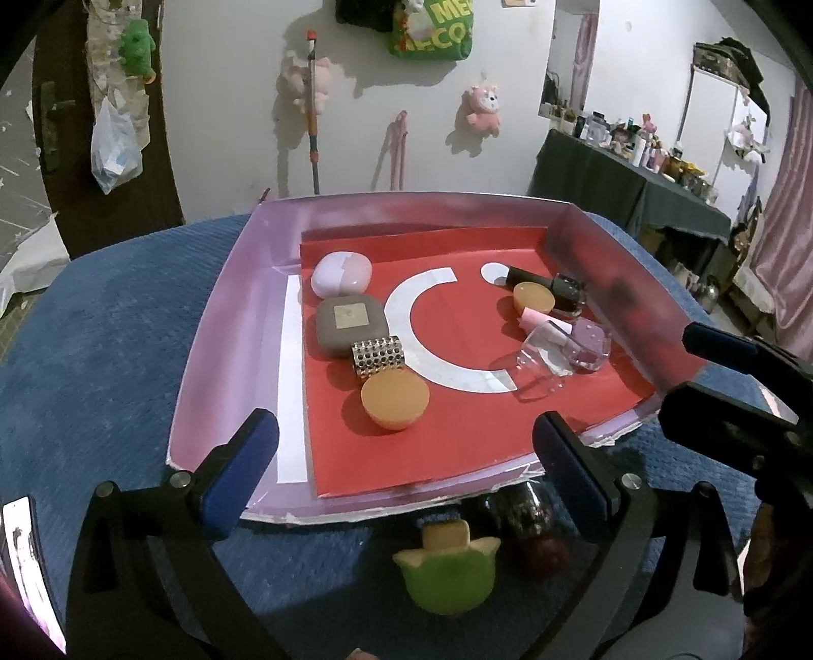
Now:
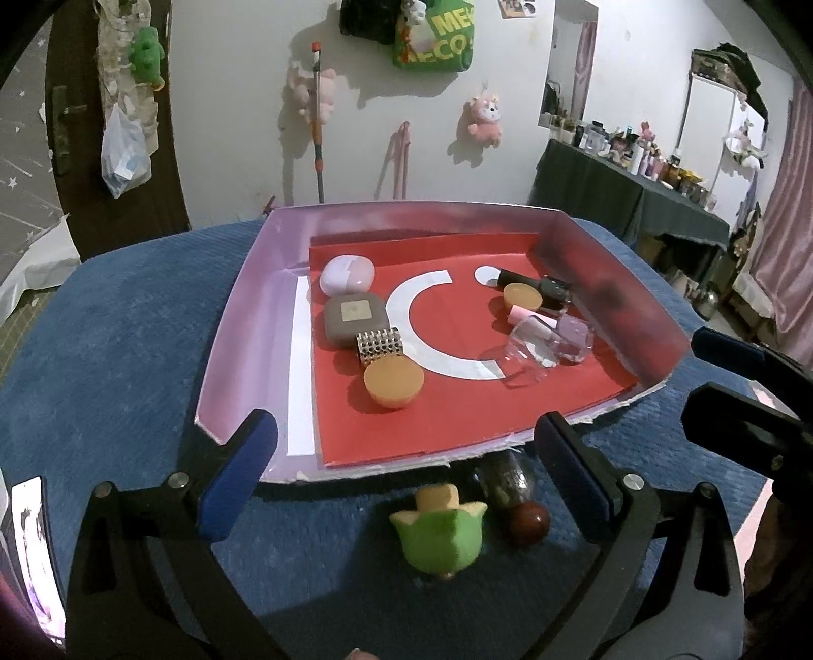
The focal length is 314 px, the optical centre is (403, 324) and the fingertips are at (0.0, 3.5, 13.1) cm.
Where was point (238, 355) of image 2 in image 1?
[221, 363]
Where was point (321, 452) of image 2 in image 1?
[314, 480]
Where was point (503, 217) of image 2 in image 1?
[509, 209]
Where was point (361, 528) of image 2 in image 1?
[361, 563]
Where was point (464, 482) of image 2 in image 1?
[474, 512]
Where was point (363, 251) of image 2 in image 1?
[359, 246]
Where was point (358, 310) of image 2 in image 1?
[354, 314]
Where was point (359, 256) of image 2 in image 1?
[354, 252]
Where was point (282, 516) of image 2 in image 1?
[274, 550]
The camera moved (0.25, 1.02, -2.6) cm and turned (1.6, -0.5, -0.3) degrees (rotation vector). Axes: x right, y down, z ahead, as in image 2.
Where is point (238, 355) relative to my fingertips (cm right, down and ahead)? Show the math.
Same point in image 1: (221, 363)
Lens distortion: too large to triangulate
Estimated depth ≈ 16.7 cm
Right of the camera ≈ -9.8 cm
Down from the camera ≈ 1.8 cm
Offset = (right, down, depth) − fingertips = (-9.8, 1.8, 16.7) − (0.0, 3.5, 13.1) = (-9.8, -1.7, 3.6) cm
Would the fingertips close on that exact spot? no
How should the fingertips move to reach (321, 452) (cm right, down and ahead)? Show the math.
Same point in image 1: (314, 480)
Lens distortion: too large to triangulate
Estimated depth ≈ 17.2 cm
Right of the camera ≈ -4.9 cm
Down from the camera ≈ 7.6 cm
Offset = (right, down, depth) − fingertips = (-4.9, 7.6, 17.2) − (0.0, 3.5, 13.1) = (-4.9, 4.1, 4.1) cm
Would the fingertips close on that exact spot? no
